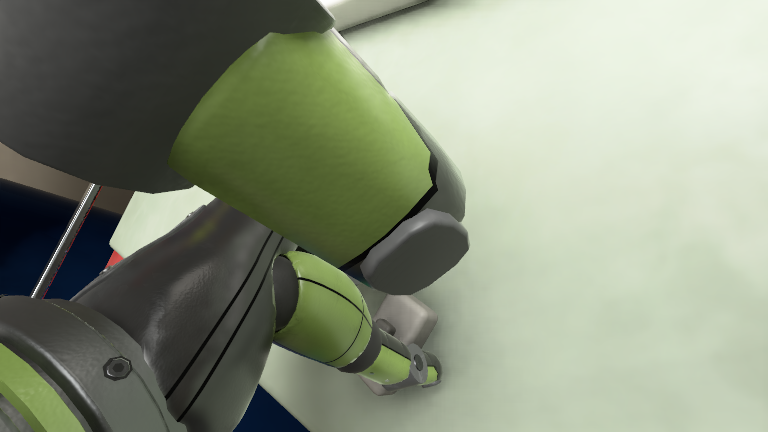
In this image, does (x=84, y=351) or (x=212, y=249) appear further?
(x=212, y=249)

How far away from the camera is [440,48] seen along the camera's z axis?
0.831 feet

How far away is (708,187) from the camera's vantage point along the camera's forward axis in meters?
0.136

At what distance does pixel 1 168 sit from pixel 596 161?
2198 millimetres

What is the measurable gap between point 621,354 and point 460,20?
236 millimetres

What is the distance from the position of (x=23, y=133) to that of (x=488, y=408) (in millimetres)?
176

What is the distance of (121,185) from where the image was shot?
0.021 m

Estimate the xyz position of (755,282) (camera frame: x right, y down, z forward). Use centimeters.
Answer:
(13.2, 2.4, 11.9)

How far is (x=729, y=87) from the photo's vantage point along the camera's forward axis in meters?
0.143

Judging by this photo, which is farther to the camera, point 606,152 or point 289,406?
point 289,406

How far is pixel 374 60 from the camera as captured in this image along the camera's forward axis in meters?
0.296

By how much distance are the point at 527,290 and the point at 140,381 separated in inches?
5.95

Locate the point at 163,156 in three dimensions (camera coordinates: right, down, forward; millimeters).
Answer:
(-14, -4, 21)

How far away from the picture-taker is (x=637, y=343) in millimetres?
131

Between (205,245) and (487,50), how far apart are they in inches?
8.60

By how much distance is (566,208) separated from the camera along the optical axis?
0.536ft

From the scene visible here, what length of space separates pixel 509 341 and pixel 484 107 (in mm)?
138

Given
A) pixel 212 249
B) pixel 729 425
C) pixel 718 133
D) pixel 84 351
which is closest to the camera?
pixel 84 351

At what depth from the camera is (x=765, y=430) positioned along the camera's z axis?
0.107m

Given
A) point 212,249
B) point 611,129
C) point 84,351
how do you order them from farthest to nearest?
1. point 611,129
2. point 212,249
3. point 84,351

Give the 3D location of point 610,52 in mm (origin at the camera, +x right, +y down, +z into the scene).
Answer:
(120, -86, 178)

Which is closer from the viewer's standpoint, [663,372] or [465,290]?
[663,372]

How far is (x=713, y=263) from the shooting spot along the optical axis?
0.127 meters
